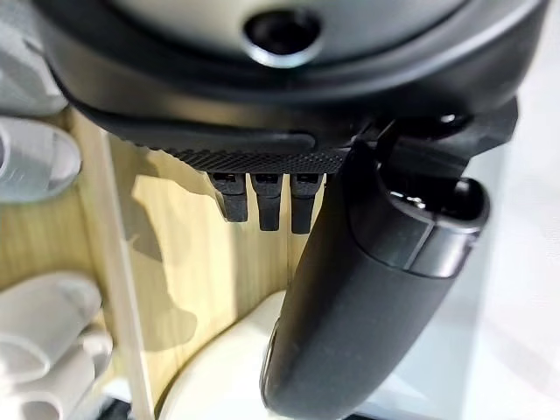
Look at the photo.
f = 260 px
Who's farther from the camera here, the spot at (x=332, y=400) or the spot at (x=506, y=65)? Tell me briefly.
I think the spot at (x=332, y=400).

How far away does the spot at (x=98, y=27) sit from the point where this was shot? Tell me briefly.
Roughly 3.9 centimetres from the viewpoint.

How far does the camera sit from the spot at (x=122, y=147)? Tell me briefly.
Somewhere near 11.3 centimetres.

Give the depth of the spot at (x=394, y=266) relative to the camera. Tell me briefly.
About 5.7 centimetres from the camera.

